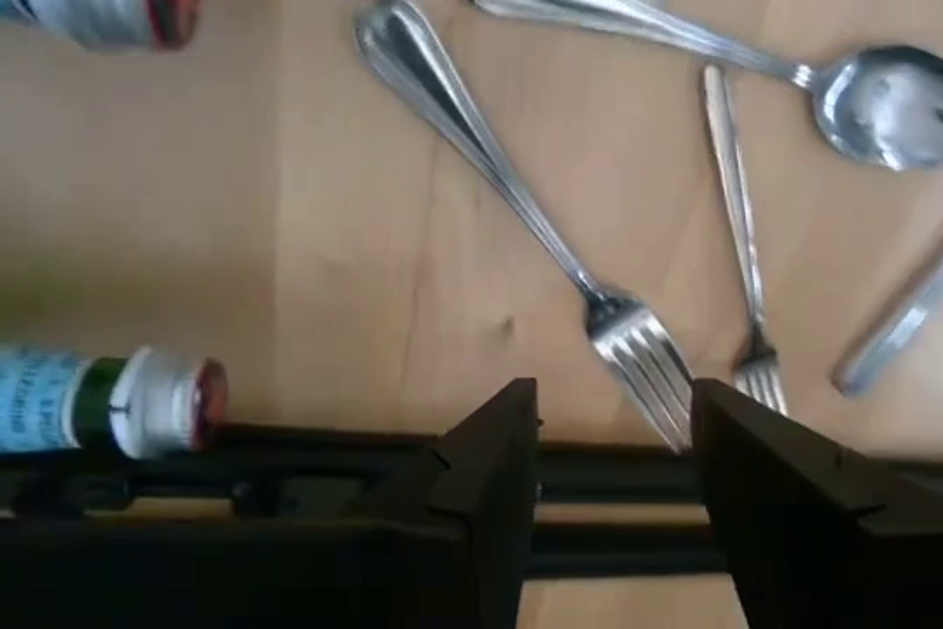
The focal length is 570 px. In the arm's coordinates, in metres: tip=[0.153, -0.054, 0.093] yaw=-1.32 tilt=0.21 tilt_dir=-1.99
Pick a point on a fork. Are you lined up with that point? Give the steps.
Fork: at (523, 203)
Going straight down, the gripper lands at: (535, 225)
Gap right in the image ≈ -0.005 m
Gap up in the image ≈ 0.009 m
Image right, in the arm's axes = (cos(yaw), sin(yaw)) = (cos(-1.32), sin(-1.32)) = (0.248, -0.969)
Image up, in the arm's axes = (-sin(yaw), cos(yaw)) = (0.969, 0.248)
Move = gap right * image right + gap up * image up = -0.005 * (0.248, -0.969) + 0.009 * (0.969, 0.248) = (0.007, 0.007) m
Target = tip + move = (0.153, -0.054) + (0.007, 0.007) = (0.160, -0.047) m
Distance to move = sqrt(0.007^2 + 0.007^2) = 0.010 m
Lined up (within 0.02 m)? 0.010 < 0.02, so yes
